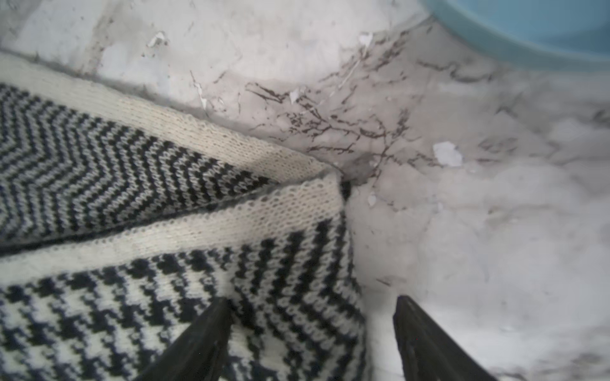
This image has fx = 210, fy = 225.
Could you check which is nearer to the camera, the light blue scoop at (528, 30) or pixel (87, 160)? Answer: light blue scoop at (528, 30)
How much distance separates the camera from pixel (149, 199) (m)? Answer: 0.120
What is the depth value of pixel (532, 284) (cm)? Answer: 9.2
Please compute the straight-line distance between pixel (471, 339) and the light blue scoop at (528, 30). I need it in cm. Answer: 12.4
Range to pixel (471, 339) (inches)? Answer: 3.9
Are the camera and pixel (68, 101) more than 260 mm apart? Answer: no
